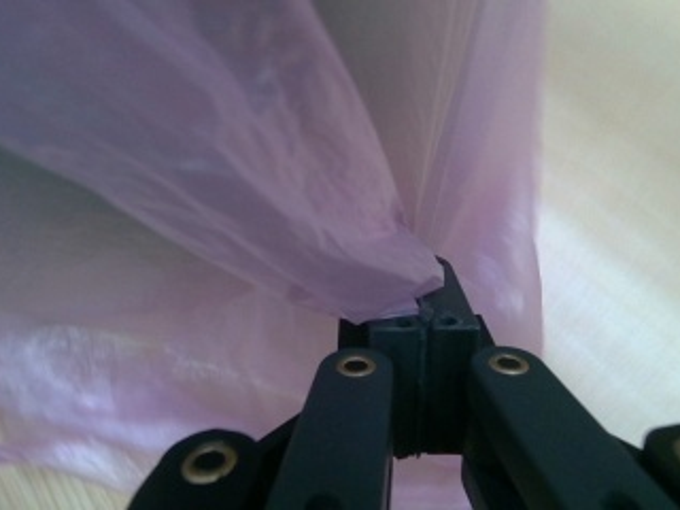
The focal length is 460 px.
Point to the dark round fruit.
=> This image doesn't seem to have a dark round fruit in it.
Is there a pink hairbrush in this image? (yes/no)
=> no
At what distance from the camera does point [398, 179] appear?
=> Approximately 167 millimetres.
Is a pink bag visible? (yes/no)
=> yes
